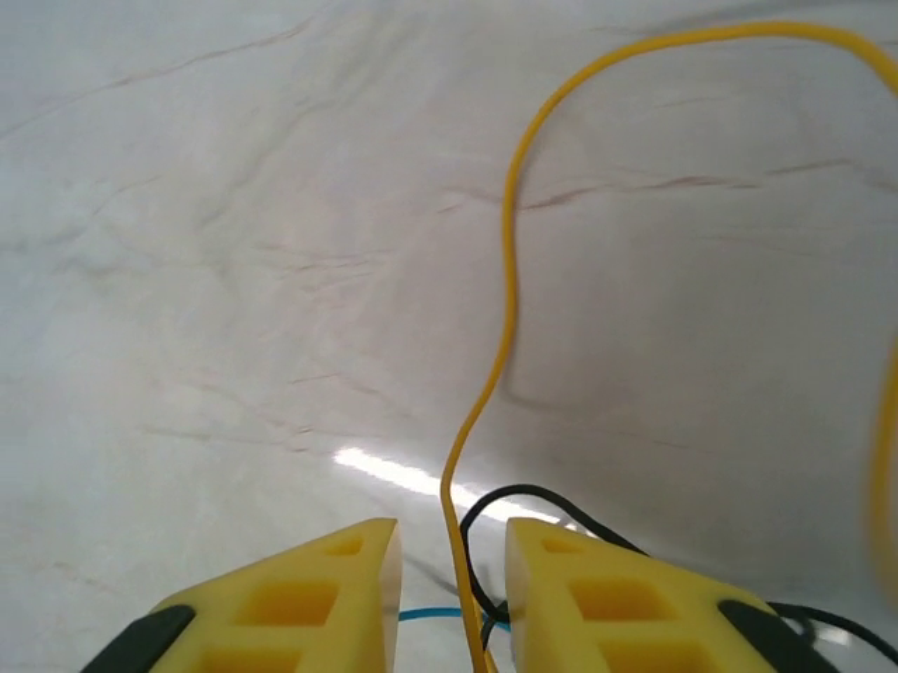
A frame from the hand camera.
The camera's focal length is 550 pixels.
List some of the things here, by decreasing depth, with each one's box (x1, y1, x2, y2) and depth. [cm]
1. blue cable: [398, 607, 511, 632], 13.2 cm
2. black cable: [460, 484, 647, 624], 12.2 cm
3. black cable: [769, 603, 898, 666], 9.8 cm

